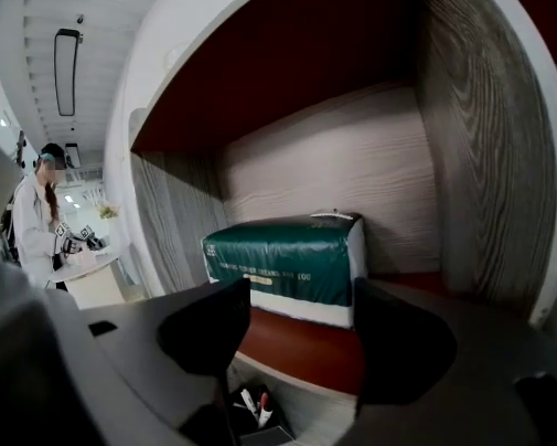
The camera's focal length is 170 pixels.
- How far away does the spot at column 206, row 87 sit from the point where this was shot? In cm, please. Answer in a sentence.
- Along the camera's viewing axis, the spot at column 206, row 87 is 10.0 cm out.
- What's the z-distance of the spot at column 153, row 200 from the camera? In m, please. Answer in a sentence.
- In camera coordinates, the spot at column 153, row 200 has a depth of 0.195 m.
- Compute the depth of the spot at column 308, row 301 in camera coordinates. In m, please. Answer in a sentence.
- The spot at column 308, row 301 lies at roughly 0.129 m from the camera.
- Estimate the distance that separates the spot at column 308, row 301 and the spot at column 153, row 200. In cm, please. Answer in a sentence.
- A string stretched from the spot at column 308, row 301 to the spot at column 153, row 200 would measure 21.8 cm.
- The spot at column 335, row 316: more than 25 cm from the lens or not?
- No.
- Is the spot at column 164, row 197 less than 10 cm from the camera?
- No.
